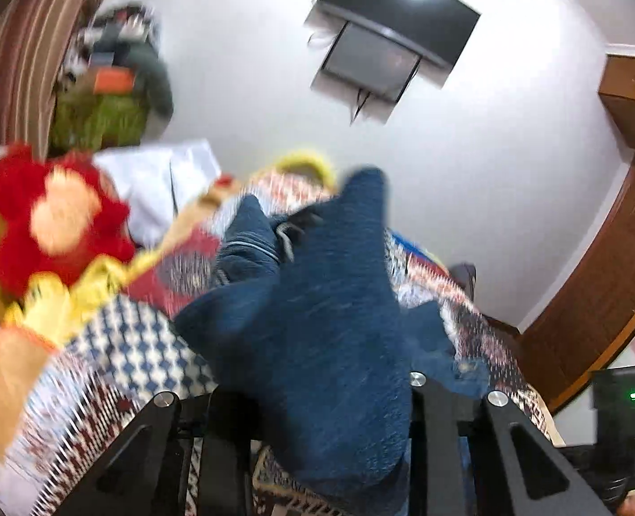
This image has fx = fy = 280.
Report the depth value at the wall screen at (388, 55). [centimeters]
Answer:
Close to 99.6 centimeters.
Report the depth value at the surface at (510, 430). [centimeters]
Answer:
Close to 5.0 centimeters.
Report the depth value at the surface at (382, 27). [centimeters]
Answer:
Close to 92.5 centimeters.
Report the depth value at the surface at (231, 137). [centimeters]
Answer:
Close to 132.8 centimeters.
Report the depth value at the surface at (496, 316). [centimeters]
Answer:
Close to 184.8 centimeters.
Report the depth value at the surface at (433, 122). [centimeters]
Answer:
Close to 121.2 centimeters.
